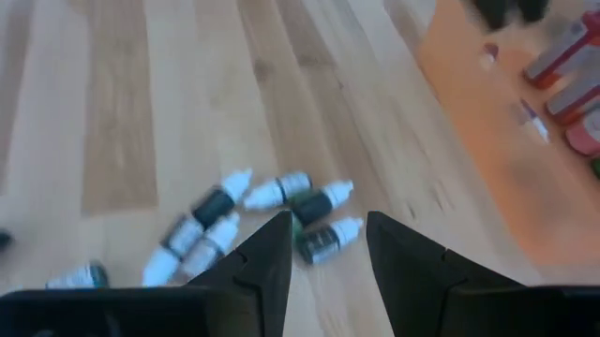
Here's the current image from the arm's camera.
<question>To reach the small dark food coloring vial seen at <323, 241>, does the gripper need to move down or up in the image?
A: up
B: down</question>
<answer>B: down</answer>
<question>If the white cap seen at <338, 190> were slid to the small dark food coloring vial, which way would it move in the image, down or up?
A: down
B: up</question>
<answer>A: down</answer>
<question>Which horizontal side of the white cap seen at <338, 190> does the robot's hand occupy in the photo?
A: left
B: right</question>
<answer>A: left</answer>
